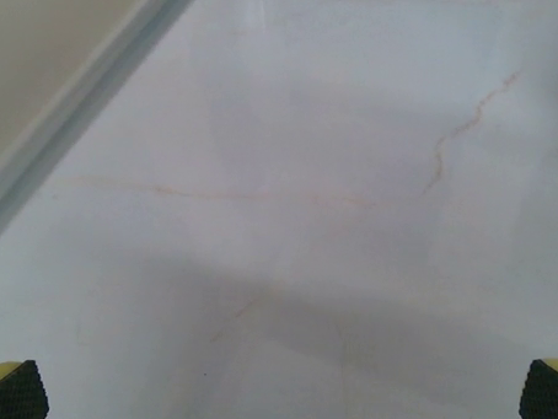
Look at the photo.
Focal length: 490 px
Question: In this picture, how far from the camera is the spot at pixel [117, 31]? (in inches)
Answer: Approximately 14.5 inches

Question: So which is further, the spot at pixel [522, 80] or the spot at pixel [392, 321]?
Answer: The spot at pixel [522, 80]

Question: Determine the distance from the spot at pixel [94, 375] to the spot at pixel [16, 247]. (in inches)
Answer: Approximately 3.1 inches

Question: Calculate the distance from the spot at pixel [499, 154] to the spot at pixel [117, 31]. (in inches)
Answer: Approximately 11.4 inches

Question: Tell me whether the spot at pixel [94, 375] is closer to the camera than the spot at pixel [154, 156]. (Y/N)
Answer: Y

Question: Quick sanity check: the spot at pixel [499, 154] more than 16 inches out from the camera? (Y/N)
Answer: N

